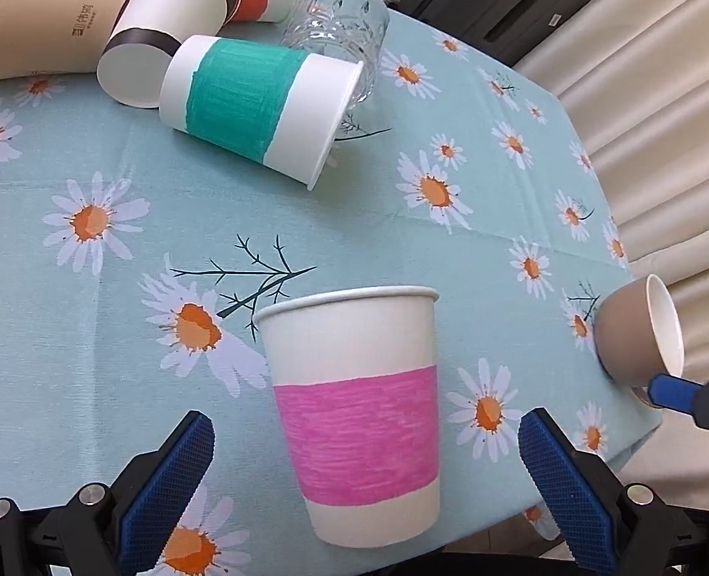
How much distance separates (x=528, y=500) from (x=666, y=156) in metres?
0.94

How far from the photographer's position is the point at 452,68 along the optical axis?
14.52 inches

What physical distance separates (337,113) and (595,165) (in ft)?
3.32

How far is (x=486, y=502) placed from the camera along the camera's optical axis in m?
0.20

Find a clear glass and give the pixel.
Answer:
(341,24)

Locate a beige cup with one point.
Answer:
[47,27]

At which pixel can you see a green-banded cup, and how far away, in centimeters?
(259, 105), 16.0 centimeters

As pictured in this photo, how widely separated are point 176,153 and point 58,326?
0.11m

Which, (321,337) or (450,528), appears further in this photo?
(450,528)

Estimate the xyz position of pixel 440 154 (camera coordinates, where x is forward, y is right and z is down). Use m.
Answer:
(0.293, 0.068, -0.108)

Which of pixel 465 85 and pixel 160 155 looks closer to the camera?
pixel 160 155

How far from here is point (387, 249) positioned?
231mm

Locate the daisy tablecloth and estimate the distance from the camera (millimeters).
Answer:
(55, 278), 139 millimeters

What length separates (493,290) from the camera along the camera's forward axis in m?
0.26

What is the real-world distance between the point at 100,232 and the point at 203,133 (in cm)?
7.1

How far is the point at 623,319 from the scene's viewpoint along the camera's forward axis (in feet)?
0.90

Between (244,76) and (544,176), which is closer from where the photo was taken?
(244,76)

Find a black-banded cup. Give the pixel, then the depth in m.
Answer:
[168, 24], 0.149 m

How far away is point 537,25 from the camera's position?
903 mm

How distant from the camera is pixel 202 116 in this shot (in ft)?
0.54

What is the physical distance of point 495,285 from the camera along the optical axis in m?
0.27

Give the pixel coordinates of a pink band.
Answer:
(359, 411)

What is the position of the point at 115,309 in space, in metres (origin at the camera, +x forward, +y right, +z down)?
(0.149, -0.107, 0.008)
